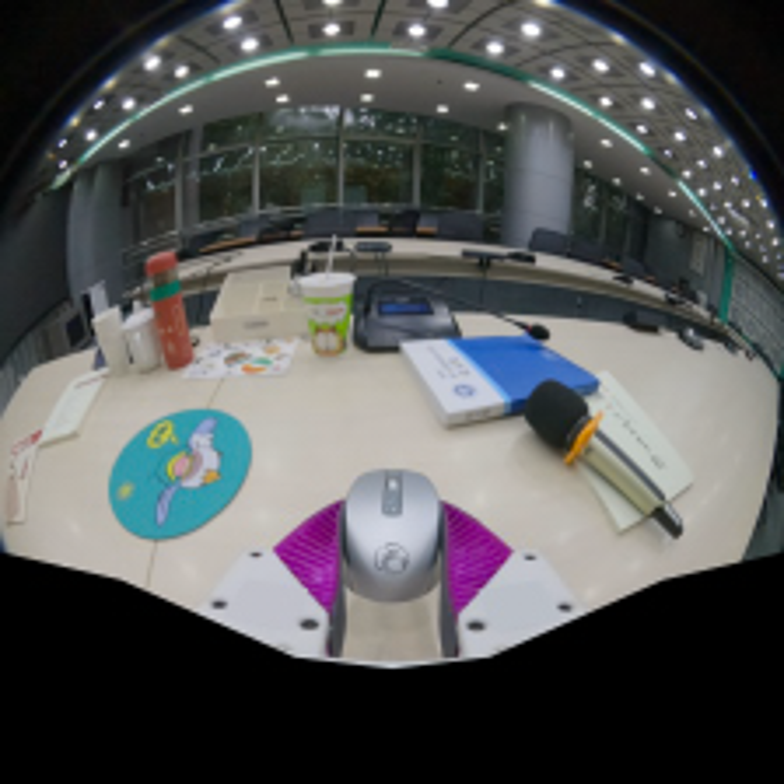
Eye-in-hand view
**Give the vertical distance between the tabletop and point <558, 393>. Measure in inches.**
2.8

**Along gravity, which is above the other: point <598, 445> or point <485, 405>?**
point <598, 445>

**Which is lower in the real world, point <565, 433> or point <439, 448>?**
point <439, 448>

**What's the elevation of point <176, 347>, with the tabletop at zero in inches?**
1.7

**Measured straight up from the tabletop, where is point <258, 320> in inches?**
1.6

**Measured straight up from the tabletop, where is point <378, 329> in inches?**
1.3

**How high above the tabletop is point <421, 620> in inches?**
0.0

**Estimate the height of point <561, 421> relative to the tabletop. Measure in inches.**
2.1

